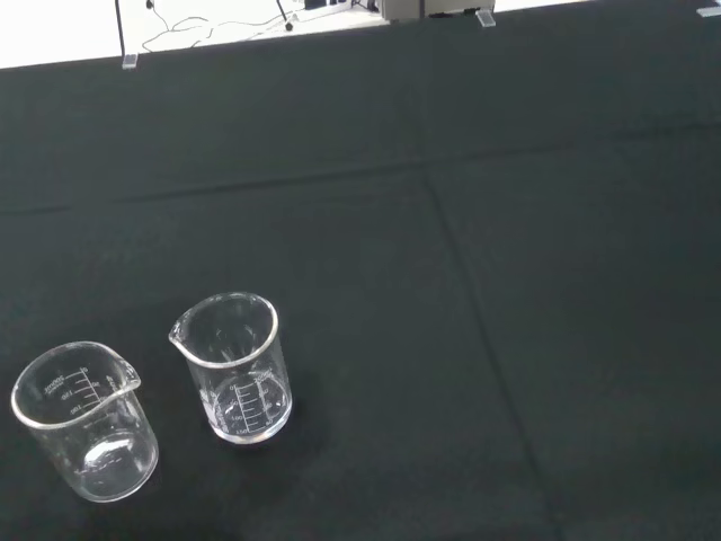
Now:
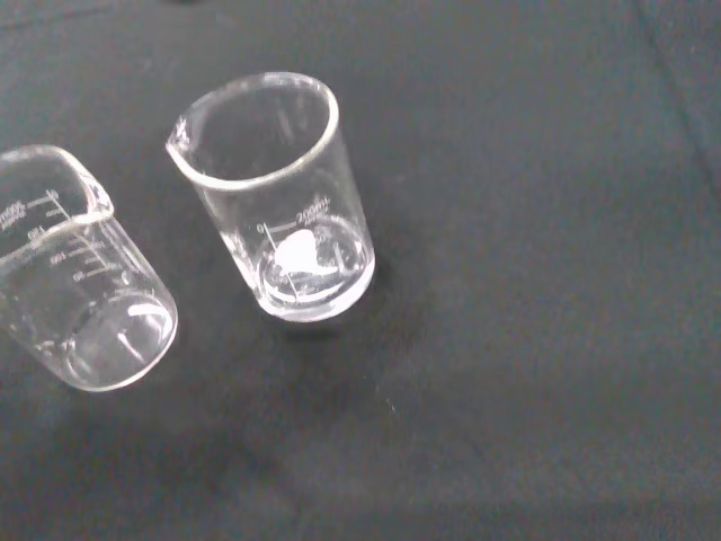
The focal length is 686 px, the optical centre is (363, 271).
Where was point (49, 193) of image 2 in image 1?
[81, 369]
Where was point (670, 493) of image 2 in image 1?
[469, 528]
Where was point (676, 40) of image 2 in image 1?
[467, 247]
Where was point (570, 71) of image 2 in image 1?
[405, 267]
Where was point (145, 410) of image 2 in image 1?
[143, 511]
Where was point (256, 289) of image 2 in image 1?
[217, 423]
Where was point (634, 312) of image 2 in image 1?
[448, 424]
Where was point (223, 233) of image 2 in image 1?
[202, 390]
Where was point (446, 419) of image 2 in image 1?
[343, 498]
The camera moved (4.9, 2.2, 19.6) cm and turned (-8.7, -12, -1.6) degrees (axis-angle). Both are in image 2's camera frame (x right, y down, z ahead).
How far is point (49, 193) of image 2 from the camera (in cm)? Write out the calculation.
Same point in image 1: (81, 369)
Lens distortion: small
With the camera's turn undone = (81, 369) rotated by (8.7, 12, 1.6) degrees = (239, 256)
Parallax in x = 239 − 49 = 190 px
Pixels from centre = 239 − 363 = -124 px
Depth = (focal length × move right − pixels from centre × move ahead) ÷ parallax = (686 × 4.9 − (-124) × 19.6) ÷ 190 = (3361.4 − (-2430.4)) ÷ 190 = 5791.8 ÷ 190 = 30.5 cm
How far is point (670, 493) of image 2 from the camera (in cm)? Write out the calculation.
Same point in image 1: (469, 528)
Lens distortion: small
With the camera's turn undone = (469, 528) rotated by (8.7, 12, 1.6) degrees = (609, 430)
Parallax in y = 430 − 493 = -63 px
Pixels from centre = 430 − 271 = 159 px
Depth = (focal length × move down − pixels from centre × move ahead) ÷ parallax = (686 × 2.2 − 159 × 19.6) ÷ (-63) = (1509.2 − 3116.4) ÷ (-63) = -1607.2 ÷ (-63) = 25.5 cm
